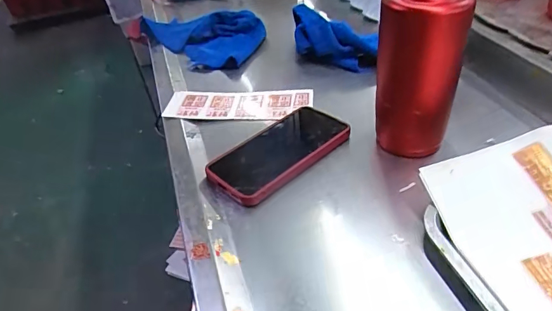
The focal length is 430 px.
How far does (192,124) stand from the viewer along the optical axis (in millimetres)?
576

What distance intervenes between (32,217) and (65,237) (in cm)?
18.8

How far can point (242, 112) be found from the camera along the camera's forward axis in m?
0.585

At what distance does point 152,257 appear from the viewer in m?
1.335

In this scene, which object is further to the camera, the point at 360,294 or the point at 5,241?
the point at 5,241

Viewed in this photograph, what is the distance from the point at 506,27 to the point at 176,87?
20.51 inches

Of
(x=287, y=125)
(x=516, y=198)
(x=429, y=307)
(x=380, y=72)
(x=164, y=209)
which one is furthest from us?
(x=164, y=209)

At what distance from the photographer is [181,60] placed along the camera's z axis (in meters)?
0.741

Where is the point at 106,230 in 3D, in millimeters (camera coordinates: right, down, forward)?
(-587, 261, 1498)

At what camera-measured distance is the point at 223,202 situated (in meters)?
0.449

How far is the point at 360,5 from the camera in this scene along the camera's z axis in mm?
895

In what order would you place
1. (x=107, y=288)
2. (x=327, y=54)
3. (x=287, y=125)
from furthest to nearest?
(x=107, y=288) → (x=327, y=54) → (x=287, y=125)

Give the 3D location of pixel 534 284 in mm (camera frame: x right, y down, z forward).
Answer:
(206, 103, 344)

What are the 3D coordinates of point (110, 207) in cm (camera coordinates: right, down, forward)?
(-60.2, 19.0, 156.5)

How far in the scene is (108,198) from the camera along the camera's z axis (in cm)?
159.1

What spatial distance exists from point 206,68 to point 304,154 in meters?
0.299

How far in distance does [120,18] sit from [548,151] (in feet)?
6.834

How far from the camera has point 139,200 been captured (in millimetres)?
1552

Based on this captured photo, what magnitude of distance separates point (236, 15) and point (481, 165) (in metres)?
0.528

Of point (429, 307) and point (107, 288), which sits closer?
point (429, 307)

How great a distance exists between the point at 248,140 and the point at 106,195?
124.9 cm

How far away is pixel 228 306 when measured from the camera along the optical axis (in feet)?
1.152

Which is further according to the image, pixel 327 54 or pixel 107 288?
pixel 107 288
